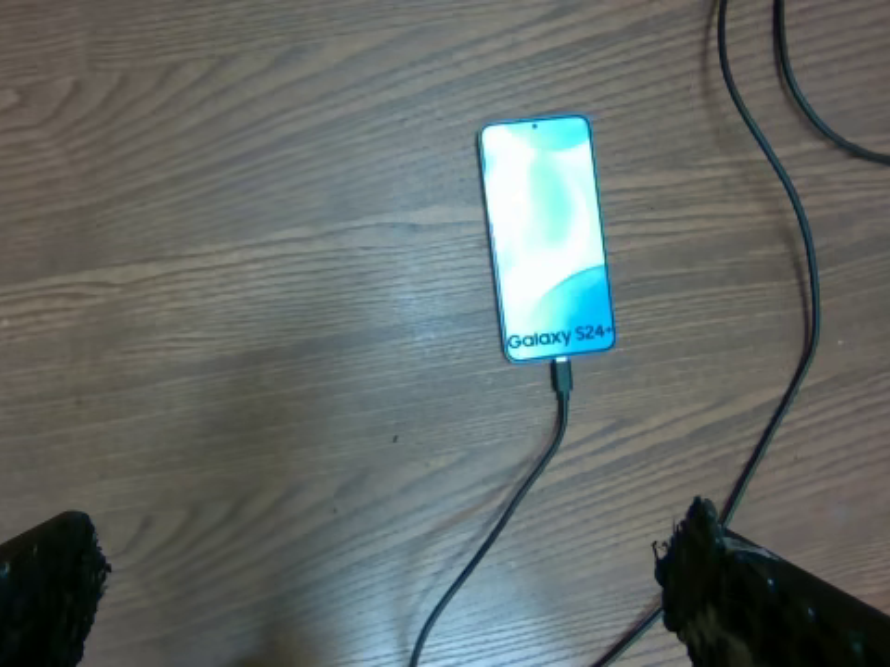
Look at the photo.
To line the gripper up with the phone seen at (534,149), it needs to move 0.092 meters right.
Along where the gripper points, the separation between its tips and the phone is 0.339 meters.
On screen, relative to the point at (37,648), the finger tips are higher.
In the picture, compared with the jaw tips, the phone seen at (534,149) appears higher.
